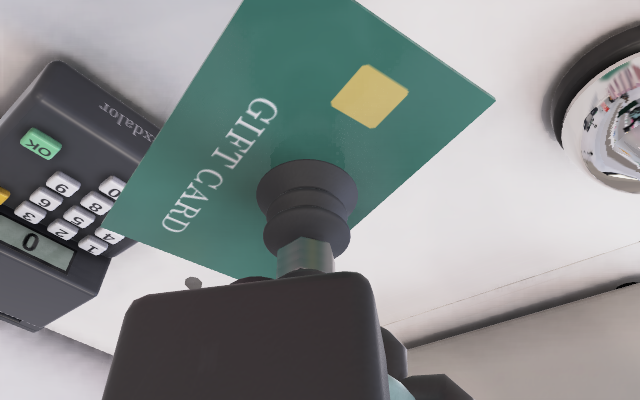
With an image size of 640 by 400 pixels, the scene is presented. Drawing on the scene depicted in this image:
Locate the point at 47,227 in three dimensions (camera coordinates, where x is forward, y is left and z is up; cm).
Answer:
(33.3, 16.5, -1.7)

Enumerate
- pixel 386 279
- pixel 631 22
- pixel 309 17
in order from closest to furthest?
1. pixel 309 17
2. pixel 631 22
3. pixel 386 279

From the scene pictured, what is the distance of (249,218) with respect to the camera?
0.460ft

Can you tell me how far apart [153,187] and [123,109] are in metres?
0.17

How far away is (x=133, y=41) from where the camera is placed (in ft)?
0.87

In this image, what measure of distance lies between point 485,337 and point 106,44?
1.119 ft

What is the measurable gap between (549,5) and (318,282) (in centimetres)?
21.4

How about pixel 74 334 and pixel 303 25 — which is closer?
pixel 303 25

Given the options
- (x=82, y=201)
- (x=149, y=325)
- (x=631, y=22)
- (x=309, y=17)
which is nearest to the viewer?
(x=149, y=325)

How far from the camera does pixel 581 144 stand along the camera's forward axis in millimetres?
248

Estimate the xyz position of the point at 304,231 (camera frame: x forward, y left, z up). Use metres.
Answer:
(0.120, 0.003, -0.007)

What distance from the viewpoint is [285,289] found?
6.6 centimetres

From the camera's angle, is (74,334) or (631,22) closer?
(631,22)

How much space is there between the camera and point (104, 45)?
10.51 inches

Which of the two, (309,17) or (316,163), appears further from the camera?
(316,163)

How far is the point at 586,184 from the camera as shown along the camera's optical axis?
1.033ft

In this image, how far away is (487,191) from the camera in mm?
326

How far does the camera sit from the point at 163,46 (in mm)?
265

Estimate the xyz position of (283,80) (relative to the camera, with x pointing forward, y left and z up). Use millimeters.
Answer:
(111, 7, 24)

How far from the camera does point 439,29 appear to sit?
0.25 meters

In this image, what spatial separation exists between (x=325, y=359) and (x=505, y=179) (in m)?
0.28

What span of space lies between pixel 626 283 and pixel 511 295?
78mm

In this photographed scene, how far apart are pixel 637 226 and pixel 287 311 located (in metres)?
0.34
